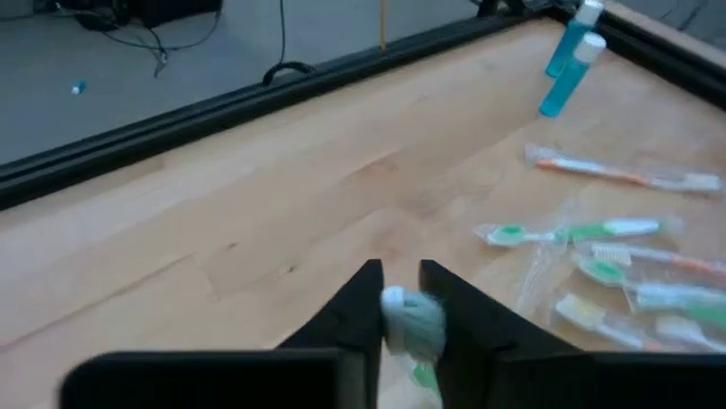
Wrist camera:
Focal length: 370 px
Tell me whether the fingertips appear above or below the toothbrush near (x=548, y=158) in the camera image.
below
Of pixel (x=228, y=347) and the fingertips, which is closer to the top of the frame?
the fingertips
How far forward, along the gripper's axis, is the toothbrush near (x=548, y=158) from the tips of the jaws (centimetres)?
28.6
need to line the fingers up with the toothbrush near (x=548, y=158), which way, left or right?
right
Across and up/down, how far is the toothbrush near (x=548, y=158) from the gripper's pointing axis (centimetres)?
18.2 right, then 2.8 down
